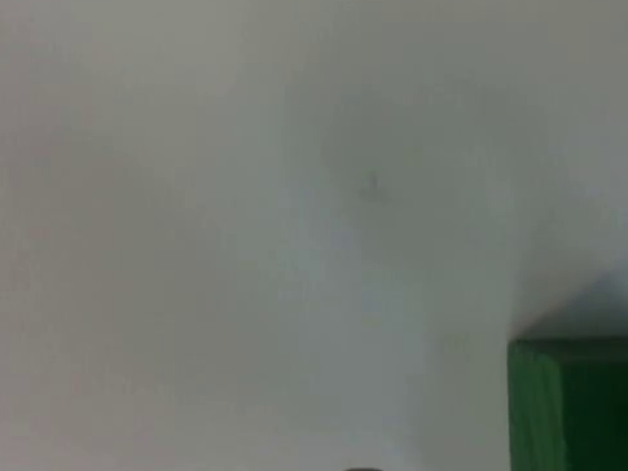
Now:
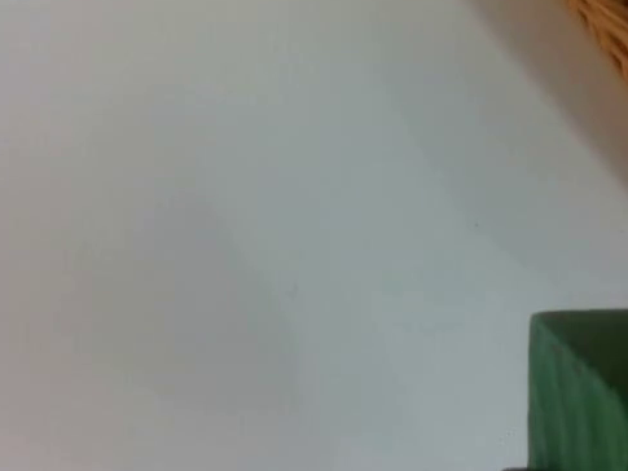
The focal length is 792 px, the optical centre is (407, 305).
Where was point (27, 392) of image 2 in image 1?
out of view
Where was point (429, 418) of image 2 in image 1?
hidden
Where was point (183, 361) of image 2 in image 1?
[210, 319]
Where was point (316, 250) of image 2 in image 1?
[407, 119]
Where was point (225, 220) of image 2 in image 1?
[253, 79]
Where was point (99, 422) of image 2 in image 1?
[89, 424]
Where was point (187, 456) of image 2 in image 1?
[232, 466]
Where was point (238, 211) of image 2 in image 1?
[273, 61]
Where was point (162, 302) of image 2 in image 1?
[165, 225]
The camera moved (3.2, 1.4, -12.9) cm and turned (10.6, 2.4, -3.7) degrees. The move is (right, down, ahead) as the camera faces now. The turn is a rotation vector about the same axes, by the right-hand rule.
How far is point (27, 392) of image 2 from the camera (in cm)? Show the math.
Match in image 1: out of view, so can't triangulate
Depth ~ 31.5 cm
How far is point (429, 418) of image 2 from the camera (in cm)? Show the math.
Match in image 1: hidden, so can't triangulate
Depth ~ 33.4 cm
